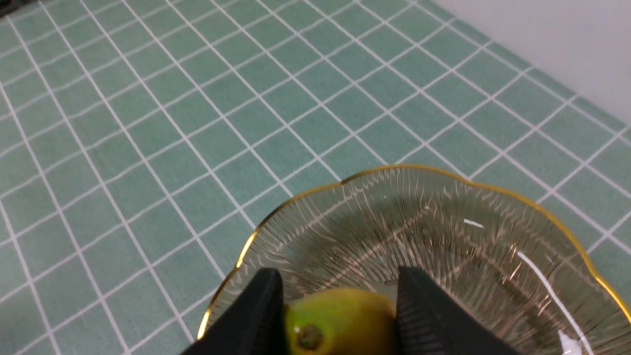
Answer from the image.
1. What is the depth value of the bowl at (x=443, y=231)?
282 millimeters
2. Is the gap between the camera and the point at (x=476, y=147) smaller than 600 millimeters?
yep
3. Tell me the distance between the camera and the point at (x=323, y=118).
359 millimeters
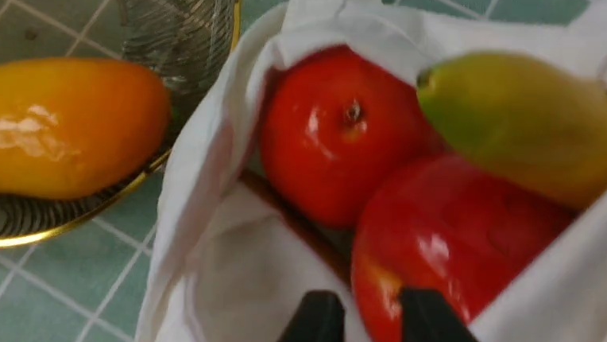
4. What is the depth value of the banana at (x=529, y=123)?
203 millimeters
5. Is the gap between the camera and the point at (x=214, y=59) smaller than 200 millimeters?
nope
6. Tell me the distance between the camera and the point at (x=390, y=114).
272 millimeters
